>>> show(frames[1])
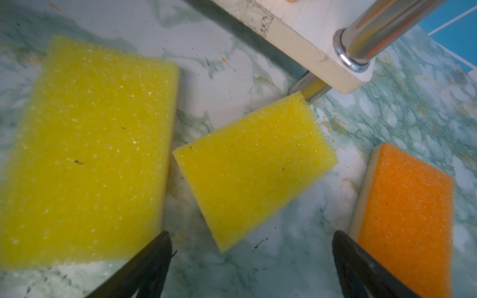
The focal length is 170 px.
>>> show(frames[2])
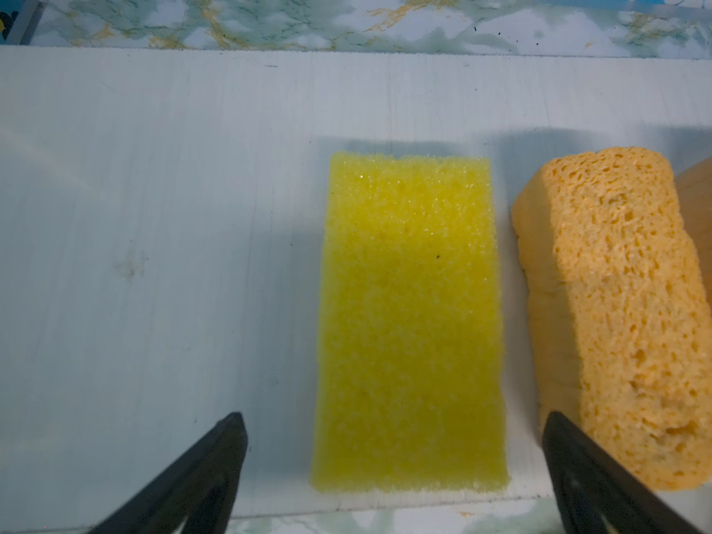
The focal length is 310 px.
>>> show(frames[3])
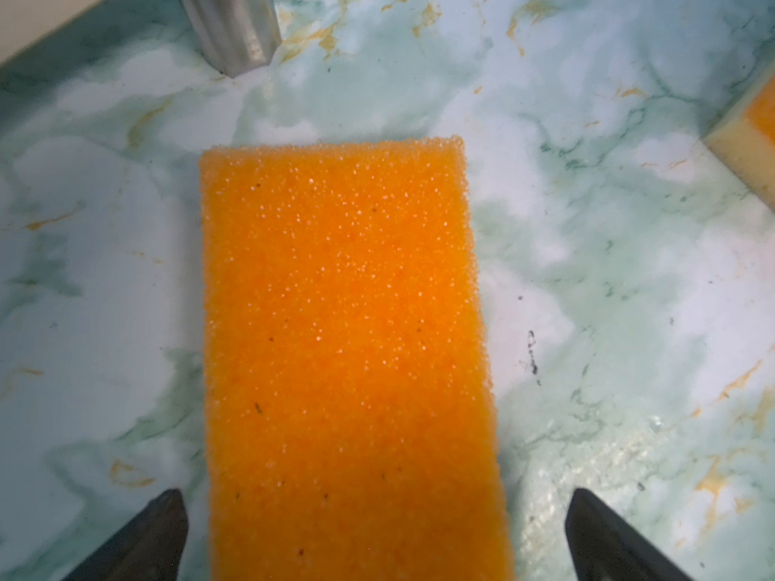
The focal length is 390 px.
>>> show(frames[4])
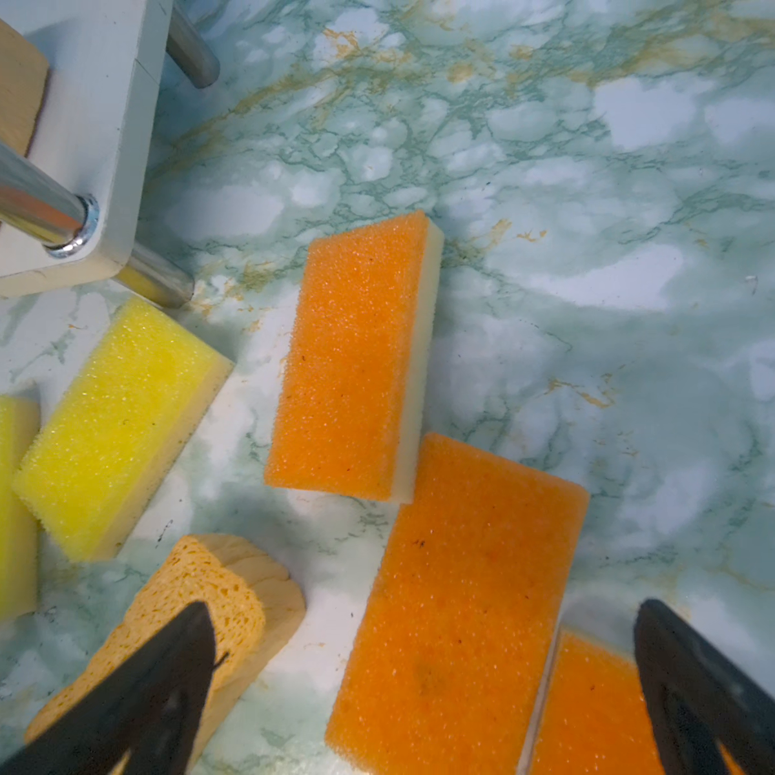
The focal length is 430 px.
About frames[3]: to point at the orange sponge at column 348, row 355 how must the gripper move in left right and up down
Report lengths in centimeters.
0.6 centimeters left and 3.0 centimeters up
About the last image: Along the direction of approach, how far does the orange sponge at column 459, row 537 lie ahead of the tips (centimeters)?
Around 6.0 centimeters
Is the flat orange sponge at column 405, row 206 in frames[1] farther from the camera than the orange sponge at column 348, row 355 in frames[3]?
Yes
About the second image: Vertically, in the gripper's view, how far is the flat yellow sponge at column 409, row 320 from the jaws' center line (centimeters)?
1.7 centimeters up
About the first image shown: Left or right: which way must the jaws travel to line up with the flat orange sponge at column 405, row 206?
Right
